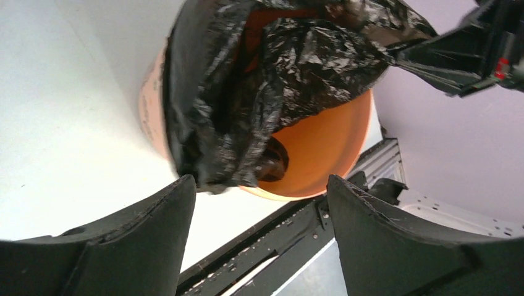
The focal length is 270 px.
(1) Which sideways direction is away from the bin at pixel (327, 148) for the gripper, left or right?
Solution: Left
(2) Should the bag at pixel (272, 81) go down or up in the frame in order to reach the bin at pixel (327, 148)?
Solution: Down
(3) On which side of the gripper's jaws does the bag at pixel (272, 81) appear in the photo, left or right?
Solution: Right
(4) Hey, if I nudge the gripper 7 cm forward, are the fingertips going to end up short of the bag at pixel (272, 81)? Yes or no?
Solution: Yes
